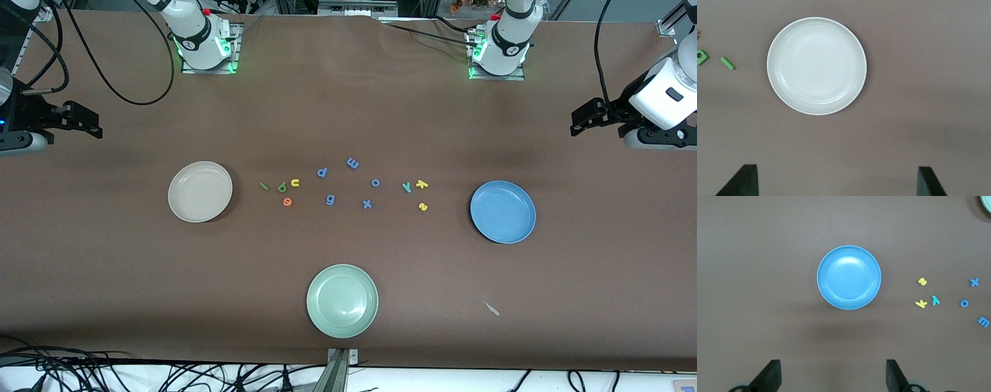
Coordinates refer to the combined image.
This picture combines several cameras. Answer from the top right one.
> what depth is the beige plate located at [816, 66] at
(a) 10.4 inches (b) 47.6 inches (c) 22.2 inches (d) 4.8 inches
(c)
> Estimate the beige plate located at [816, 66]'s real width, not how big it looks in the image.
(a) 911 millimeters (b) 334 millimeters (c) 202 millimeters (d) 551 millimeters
(c)
